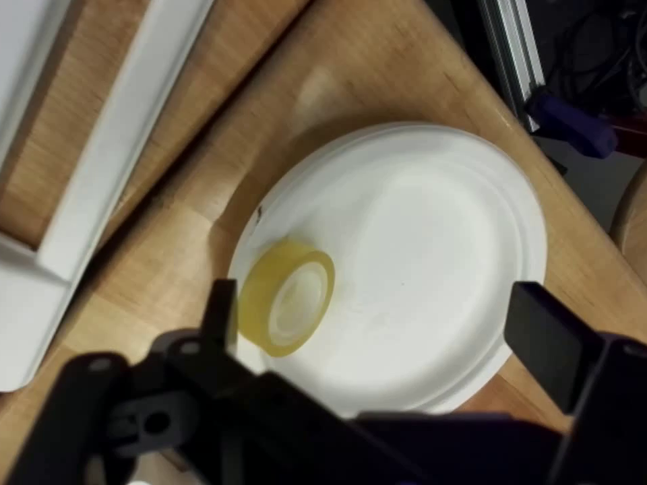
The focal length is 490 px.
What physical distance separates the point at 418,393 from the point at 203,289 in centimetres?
12.3

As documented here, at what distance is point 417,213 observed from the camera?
0.23 m

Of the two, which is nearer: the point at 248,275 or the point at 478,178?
the point at 248,275

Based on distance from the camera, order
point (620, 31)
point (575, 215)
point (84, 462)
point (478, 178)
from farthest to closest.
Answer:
point (620, 31) → point (575, 215) → point (478, 178) → point (84, 462)

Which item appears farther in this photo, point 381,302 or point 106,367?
point 381,302

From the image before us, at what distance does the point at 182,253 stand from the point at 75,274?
0.04 metres

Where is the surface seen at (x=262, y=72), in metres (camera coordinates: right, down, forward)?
(-0.024, -0.067, 0.194)

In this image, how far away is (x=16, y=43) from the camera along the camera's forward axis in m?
0.14

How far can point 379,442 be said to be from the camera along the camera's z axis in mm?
78

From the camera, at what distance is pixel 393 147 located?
19.7 cm

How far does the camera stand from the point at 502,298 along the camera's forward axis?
0.825ft

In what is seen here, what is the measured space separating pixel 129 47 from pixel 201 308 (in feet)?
0.36

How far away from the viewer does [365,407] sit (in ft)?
0.80

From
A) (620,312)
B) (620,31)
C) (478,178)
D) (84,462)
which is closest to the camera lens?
(84,462)

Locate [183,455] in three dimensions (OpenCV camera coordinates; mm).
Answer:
(-32, 48, 109)

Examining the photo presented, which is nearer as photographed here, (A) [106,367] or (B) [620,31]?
(A) [106,367]

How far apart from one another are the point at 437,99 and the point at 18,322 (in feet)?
0.63

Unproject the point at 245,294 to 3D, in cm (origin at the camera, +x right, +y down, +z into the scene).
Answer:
(-3.0, 2.0, 18.9)

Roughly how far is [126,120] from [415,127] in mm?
109

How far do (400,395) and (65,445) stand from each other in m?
0.20

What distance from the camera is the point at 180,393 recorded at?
0.10 m

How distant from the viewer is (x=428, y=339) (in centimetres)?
25.5

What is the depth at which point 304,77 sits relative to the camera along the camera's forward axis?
19.7 cm
